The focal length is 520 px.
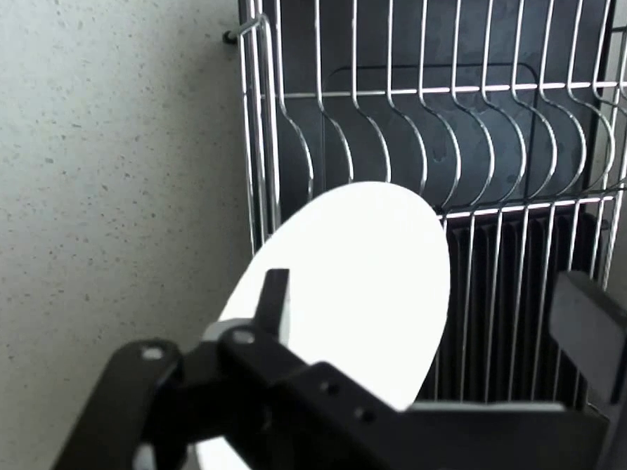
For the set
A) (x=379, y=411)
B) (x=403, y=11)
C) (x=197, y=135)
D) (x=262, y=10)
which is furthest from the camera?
(x=197, y=135)

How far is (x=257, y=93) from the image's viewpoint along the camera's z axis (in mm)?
340

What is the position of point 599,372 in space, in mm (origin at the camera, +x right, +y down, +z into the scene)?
(76, 36, 134)

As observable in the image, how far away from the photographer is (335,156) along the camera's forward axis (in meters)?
0.398

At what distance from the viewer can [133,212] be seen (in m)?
0.423

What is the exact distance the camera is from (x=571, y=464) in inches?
3.22

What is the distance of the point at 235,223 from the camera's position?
1.471ft

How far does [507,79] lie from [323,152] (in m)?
0.166

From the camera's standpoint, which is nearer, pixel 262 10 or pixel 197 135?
pixel 262 10

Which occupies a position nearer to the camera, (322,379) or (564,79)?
(322,379)

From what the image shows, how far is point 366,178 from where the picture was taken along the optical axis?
41.0cm

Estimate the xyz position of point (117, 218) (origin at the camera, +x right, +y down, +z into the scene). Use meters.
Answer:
(-0.159, -0.013, 0.421)

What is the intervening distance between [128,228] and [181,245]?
1.74 inches

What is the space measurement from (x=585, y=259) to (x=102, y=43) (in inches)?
17.84

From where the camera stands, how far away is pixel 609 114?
45.8cm

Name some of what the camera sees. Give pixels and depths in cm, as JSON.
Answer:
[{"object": "worktop", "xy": [69, 231], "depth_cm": 41.4}]

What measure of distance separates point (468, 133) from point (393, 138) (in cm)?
6.4

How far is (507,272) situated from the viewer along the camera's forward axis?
46.3 centimetres
